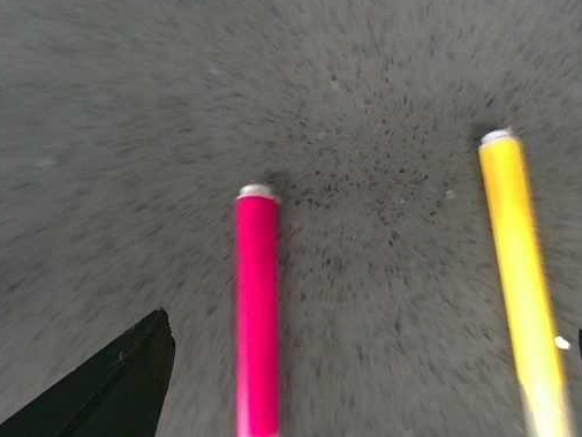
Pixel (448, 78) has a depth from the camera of 209 mm.
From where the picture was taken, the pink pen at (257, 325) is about 190 mm away.
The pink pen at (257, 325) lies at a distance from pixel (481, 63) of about 147 mm.
